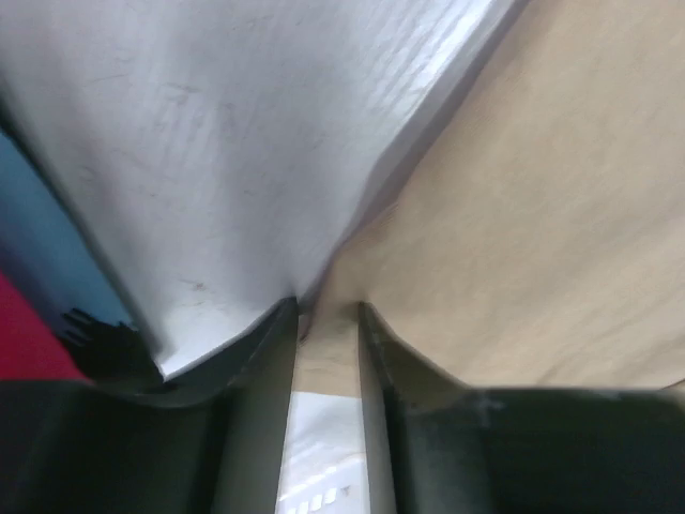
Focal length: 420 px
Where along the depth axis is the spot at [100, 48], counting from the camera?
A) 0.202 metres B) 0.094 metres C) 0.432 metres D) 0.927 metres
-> B) 0.094 metres
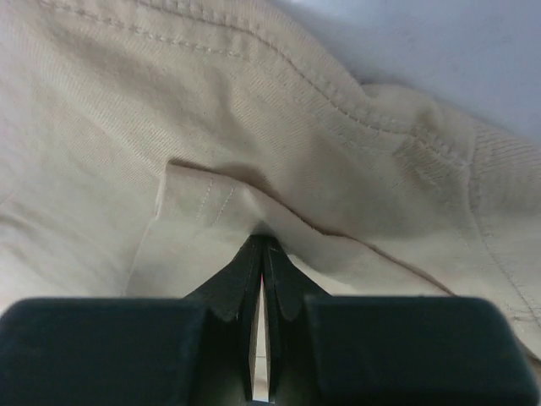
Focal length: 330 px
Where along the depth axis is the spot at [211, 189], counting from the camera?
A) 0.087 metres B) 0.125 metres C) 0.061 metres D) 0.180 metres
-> B) 0.125 metres
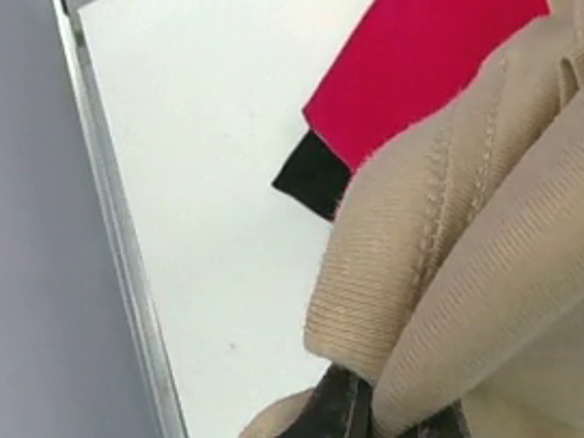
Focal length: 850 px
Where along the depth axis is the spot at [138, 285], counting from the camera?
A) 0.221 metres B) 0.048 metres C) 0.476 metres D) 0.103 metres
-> C) 0.476 metres
